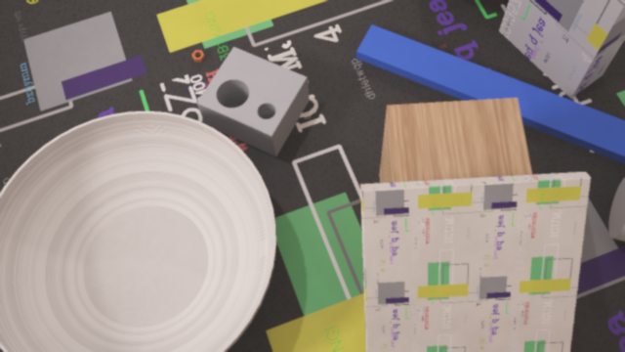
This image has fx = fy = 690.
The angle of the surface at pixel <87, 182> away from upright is 57°.
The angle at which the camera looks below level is 65°.
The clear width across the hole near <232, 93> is 2.8 cm.
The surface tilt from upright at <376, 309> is 41°.
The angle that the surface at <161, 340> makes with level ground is 23°.
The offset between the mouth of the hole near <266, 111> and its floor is 1.9 cm.
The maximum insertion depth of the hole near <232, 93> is 3.6 cm.
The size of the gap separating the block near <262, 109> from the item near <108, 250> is 2.4 cm.
